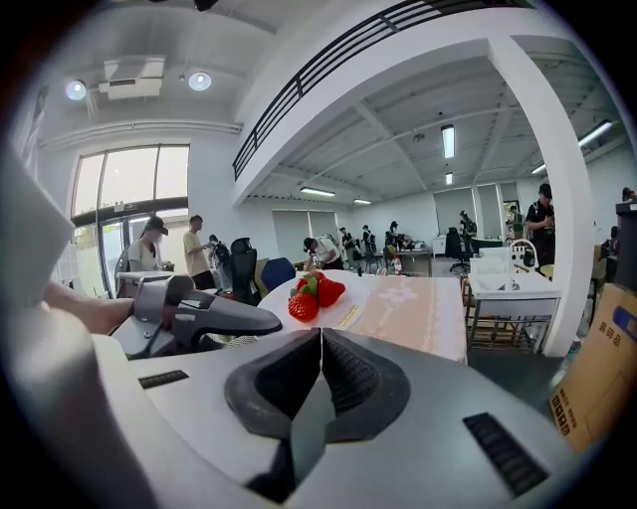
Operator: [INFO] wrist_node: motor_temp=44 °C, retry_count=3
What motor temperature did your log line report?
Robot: 44 °C
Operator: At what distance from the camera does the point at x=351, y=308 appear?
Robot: About 0.5 feet
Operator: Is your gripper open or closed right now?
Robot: My gripper looks closed or nearly closed, with its black fingertips meeting at the front.
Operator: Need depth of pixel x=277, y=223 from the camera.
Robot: About 16.3 feet
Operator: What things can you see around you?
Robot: I can see red strawberry-like objects, tables, chairs, several people, a cardboard box, large windows and ceiling lights.
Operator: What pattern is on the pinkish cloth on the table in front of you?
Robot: A pale flower design
